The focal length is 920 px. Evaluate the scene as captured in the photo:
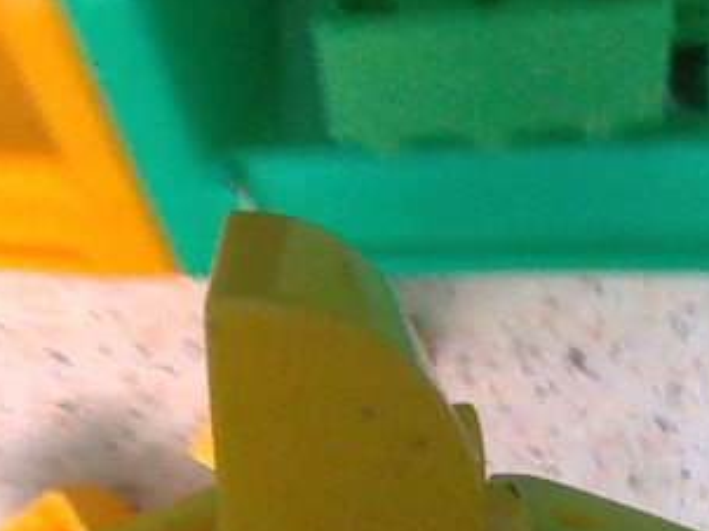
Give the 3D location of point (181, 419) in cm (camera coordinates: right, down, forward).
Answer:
(-3.7, 3.2, 19.9)

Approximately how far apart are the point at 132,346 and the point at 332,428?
14.5 cm

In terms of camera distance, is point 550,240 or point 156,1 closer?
point 156,1

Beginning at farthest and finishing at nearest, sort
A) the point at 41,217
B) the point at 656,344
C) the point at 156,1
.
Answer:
1. the point at 656,344
2. the point at 41,217
3. the point at 156,1

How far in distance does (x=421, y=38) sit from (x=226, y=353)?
0.239ft

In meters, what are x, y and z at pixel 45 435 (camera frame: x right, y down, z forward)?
(-0.068, 0.037, 0.205)

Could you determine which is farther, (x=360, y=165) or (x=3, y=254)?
(x=3, y=254)

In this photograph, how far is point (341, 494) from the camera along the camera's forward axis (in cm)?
6.5

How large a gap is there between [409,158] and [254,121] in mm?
35

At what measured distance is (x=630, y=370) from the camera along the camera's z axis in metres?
0.182

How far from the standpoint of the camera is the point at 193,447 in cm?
19.9

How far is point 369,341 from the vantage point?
0.202ft

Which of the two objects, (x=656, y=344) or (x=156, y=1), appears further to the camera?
(x=656, y=344)

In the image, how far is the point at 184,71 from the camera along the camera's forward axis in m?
0.127

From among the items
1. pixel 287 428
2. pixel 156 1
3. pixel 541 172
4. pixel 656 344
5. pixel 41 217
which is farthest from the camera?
pixel 656 344

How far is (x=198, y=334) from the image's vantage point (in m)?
0.197

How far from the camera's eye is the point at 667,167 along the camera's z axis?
13.5 cm

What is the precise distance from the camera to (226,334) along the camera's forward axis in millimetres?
61

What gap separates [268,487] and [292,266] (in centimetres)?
1.5

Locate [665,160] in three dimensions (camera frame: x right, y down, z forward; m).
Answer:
(0.046, -0.015, 0.135)

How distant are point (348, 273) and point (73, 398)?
15.1 cm

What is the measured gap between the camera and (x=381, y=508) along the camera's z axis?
65mm
